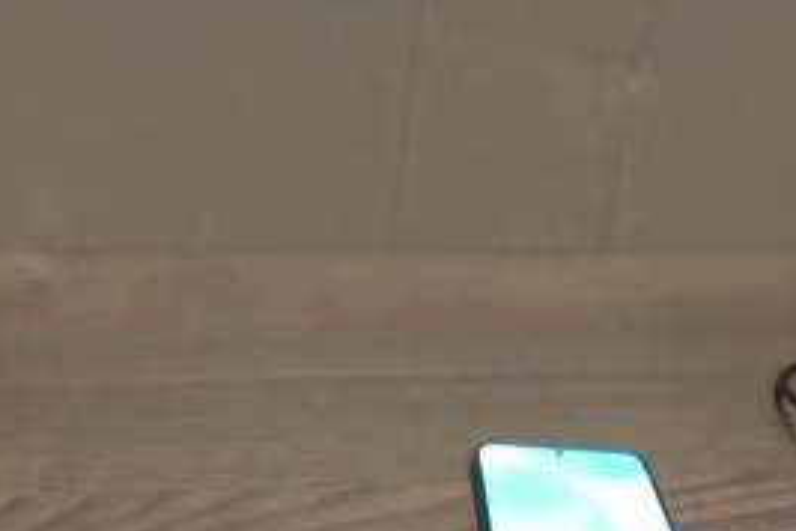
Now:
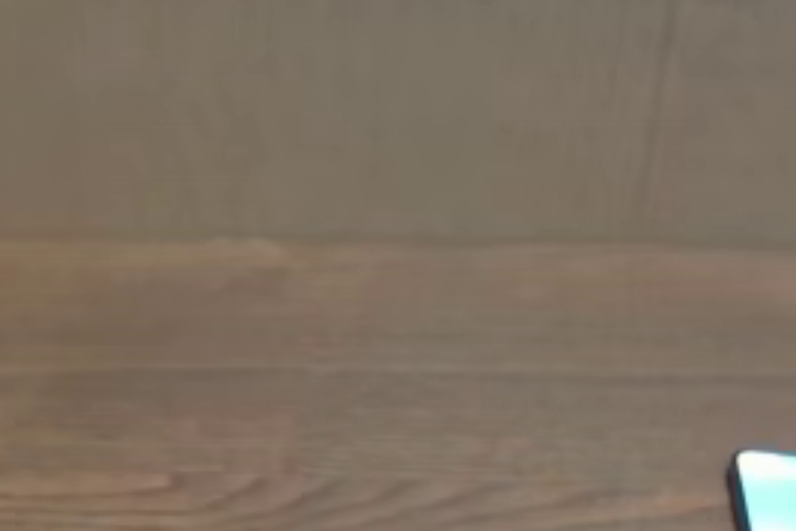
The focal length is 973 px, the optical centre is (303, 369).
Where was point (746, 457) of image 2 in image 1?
[487, 450]
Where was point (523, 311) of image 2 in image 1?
[285, 319]
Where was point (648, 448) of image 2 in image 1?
[399, 447]
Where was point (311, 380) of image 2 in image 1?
[72, 395]
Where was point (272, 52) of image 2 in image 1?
[26, 60]
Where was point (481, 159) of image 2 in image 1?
[243, 170]
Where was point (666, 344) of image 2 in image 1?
[418, 346]
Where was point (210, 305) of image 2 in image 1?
out of view
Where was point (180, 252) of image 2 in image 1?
out of view
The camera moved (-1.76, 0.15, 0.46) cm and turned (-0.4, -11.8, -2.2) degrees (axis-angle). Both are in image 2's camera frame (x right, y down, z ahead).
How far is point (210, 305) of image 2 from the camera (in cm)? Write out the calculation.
In image 1: out of view, so can't triangulate
Depth ≈ 54.5 cm
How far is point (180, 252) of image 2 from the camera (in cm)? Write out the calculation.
In image 1: out of view, so can't triangulate
Depth ≈ 60.8 cm
